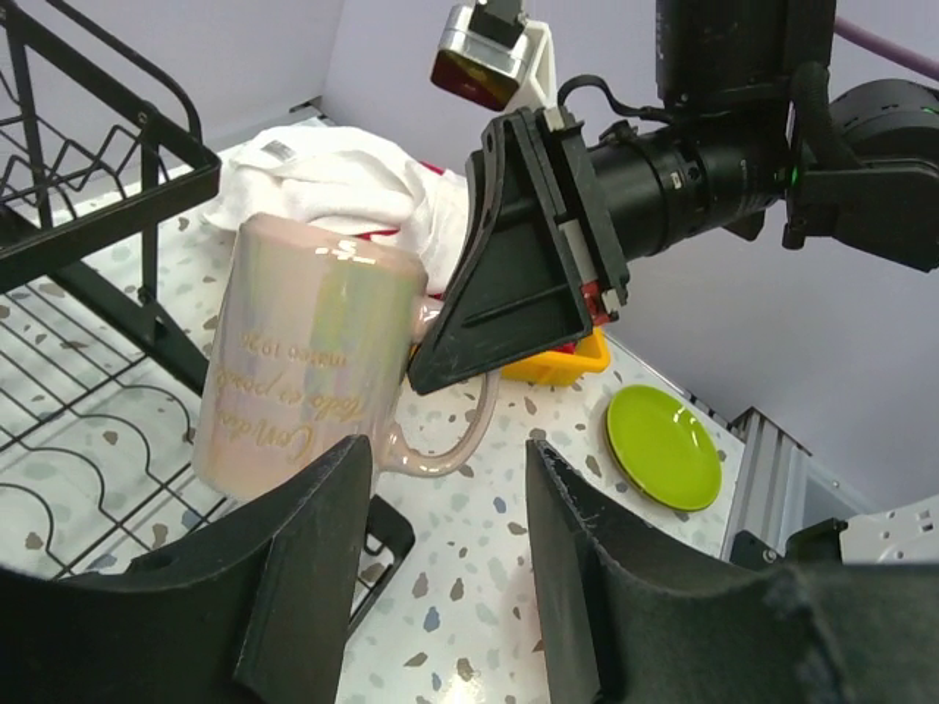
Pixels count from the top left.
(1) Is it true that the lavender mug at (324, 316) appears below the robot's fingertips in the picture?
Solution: no
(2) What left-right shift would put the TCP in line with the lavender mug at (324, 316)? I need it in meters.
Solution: left: 0.05 m
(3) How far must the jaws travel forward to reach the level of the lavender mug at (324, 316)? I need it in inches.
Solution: 3 in
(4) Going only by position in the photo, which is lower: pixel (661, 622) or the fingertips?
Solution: pixel (661, 622)
